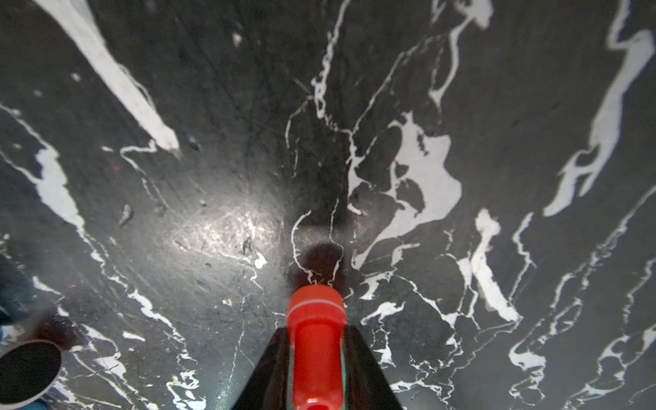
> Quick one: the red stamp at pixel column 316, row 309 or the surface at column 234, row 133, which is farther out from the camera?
the red stamp at pixel column 316, row 309
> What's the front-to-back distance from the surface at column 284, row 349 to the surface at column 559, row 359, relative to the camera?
55 mm
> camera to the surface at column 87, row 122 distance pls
68 mm
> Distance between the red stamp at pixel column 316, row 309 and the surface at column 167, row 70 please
87 mm
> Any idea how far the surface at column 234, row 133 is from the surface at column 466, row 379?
190 mm
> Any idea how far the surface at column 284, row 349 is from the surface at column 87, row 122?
91 mm
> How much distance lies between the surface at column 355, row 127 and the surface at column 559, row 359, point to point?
184 mm
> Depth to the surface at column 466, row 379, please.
147 mm
